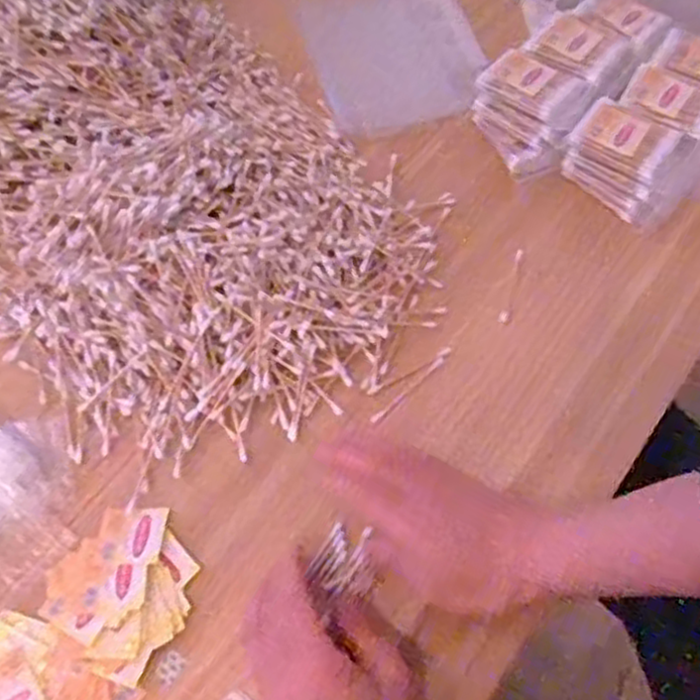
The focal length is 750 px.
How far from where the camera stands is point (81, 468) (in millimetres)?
538

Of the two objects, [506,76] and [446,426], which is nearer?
[446,426]

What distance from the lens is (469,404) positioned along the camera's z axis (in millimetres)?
548

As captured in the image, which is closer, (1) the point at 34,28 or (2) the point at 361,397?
(2) the point at 361,397

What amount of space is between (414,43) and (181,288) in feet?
1.219

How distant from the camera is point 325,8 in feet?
2.514

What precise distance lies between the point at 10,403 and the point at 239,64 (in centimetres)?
37.1

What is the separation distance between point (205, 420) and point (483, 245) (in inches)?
10.55

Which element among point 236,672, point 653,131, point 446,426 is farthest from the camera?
point 653,131

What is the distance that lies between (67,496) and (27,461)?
0.117 ft

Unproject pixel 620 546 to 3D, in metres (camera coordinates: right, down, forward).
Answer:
(0.146, 0.105, 0.409)

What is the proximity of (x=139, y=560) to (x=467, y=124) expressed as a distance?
0.455 m

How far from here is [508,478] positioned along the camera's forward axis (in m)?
0.513

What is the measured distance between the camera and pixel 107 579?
492mm

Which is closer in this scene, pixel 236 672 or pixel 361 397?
pixel 236 672

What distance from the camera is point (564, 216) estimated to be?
0.626 metres

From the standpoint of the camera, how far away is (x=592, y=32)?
65.1 centimetres

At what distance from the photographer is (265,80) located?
70.6 cm

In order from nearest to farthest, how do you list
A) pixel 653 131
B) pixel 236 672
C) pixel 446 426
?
1. pixel 236 672
2. pixel 446 426
3. pixel 653 131

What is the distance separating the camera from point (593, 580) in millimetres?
408

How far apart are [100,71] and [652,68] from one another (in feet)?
1.561

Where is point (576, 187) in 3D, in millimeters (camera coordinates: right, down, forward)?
(194, -139, 629)

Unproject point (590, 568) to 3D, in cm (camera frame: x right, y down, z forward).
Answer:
(13.0, 11.7, 41.2)
